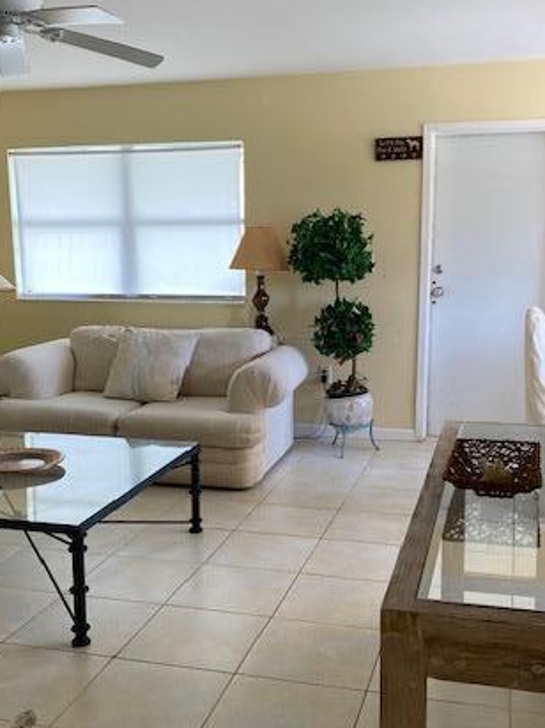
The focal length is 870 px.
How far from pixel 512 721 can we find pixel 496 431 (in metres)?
0.89

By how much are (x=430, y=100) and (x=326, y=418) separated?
207cm

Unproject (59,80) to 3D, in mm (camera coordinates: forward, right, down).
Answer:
(5609, -1367, -1812)

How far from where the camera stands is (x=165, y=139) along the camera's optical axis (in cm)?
583

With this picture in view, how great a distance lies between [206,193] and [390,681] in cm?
468

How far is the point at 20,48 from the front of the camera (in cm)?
342

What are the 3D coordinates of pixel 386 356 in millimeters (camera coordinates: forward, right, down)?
(5646, 737, -44)

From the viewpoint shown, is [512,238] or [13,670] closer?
[13,670]

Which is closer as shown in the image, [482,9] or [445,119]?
[482,9]

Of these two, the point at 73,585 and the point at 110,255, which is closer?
the point at 73,585

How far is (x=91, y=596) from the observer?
11.1 ft

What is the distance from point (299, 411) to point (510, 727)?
11.4ft

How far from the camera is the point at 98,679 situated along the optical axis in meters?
2.73

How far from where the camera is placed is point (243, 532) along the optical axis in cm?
408

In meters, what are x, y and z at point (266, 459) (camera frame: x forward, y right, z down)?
(4.88, -0.04, 0.54)

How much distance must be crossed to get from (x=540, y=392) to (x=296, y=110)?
285 centimetres

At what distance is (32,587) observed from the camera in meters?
3.45

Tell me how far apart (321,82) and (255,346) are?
1705mm

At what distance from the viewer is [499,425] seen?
2936 mm

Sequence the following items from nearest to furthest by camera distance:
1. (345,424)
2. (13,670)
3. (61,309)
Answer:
1. (13,670)
2. (345,424)
3. (61,309)

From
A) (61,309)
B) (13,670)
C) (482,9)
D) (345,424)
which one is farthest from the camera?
(61,309)

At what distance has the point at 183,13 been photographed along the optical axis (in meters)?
3.92

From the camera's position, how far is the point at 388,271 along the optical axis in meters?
5.56
